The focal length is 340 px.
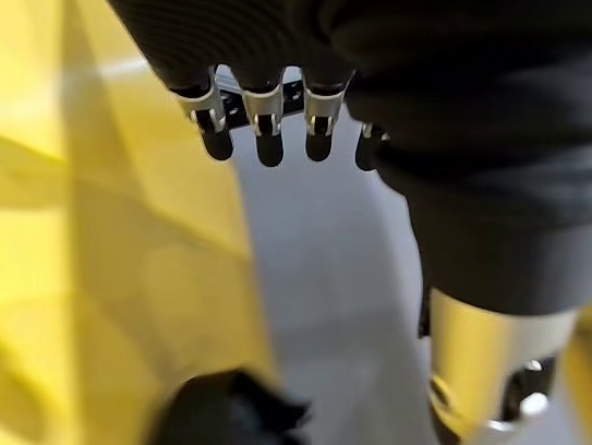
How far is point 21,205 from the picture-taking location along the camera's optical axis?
4.73 inches

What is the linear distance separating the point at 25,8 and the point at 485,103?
0.579 feet

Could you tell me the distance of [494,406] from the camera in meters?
0.07

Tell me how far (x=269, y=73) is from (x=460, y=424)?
99 millimetres

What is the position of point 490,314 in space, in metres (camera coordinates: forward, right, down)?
(0.063, 0.035, 0.017)

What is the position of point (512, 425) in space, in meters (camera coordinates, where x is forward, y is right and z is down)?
(0.077, 0.049, 0.046)

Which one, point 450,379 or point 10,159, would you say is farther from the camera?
point 10,159

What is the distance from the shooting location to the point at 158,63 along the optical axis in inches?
3.43

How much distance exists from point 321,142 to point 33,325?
150mm

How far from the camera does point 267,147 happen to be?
7.31 inches

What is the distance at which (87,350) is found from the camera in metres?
0.13

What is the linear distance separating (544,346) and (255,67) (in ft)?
0.29

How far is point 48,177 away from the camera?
0.14m

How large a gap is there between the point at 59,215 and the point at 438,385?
14.7 cm

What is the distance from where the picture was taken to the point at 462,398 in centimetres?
7.5

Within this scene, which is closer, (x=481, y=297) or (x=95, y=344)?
(x=481, y=297)

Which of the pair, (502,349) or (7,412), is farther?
(7,412)

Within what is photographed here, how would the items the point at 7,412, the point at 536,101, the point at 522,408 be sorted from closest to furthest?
the point at 536,101 → the point at 522,408 → the point at 7,412

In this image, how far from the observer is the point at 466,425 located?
0.08 m

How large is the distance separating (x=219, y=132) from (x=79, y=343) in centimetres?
10.2

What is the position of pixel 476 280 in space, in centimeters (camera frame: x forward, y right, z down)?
(6.1, 3.2, 1.0)

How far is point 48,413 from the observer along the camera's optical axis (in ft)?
0.36

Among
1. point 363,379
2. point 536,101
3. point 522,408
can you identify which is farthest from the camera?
point 363,379
